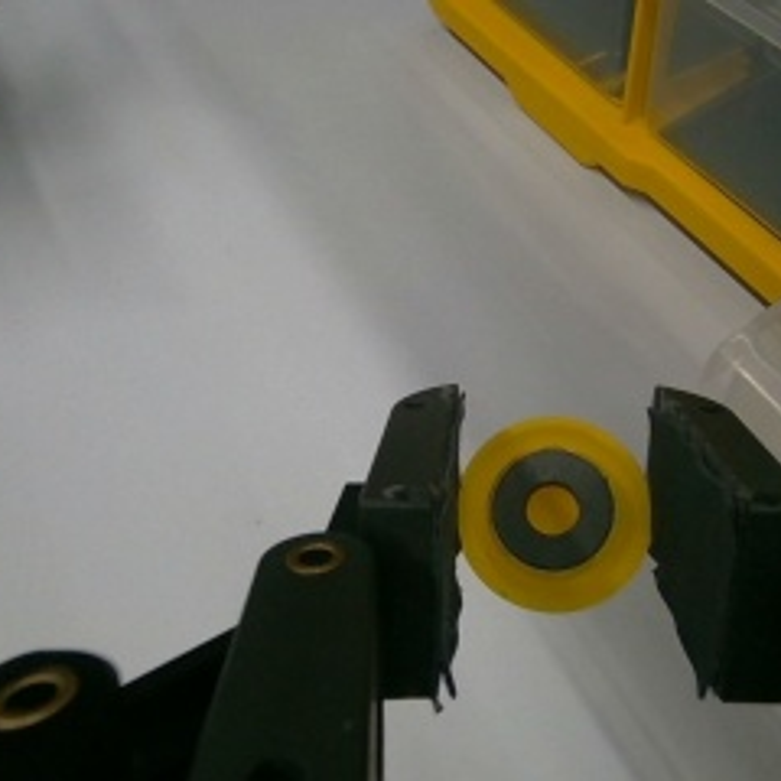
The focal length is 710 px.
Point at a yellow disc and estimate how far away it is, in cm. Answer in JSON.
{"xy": [554, 590], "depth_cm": 8.8}
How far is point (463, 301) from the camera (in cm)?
25.8
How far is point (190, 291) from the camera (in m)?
0.27
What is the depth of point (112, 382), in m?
0.25
